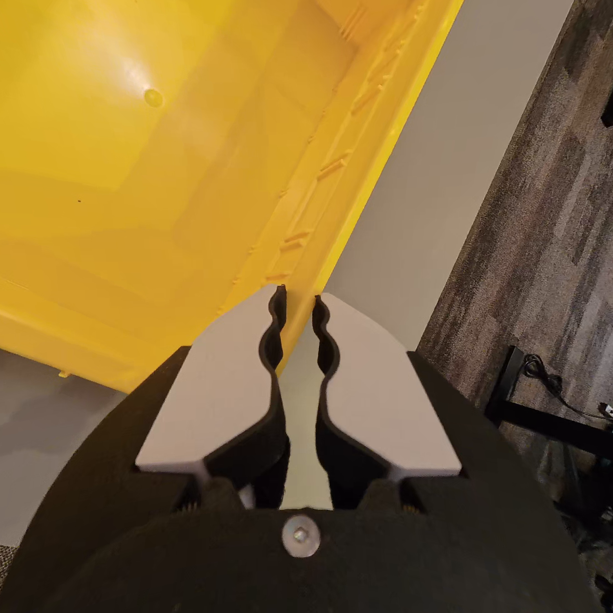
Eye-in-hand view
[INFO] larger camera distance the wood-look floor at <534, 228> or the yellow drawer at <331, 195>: The wood-look floor
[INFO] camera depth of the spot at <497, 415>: 1.329 metres
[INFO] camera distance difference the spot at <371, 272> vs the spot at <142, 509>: 0.208 metres
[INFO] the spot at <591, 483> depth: 1.563 metres
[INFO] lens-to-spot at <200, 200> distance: 0.204 metres
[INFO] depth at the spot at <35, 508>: 0.170 metres
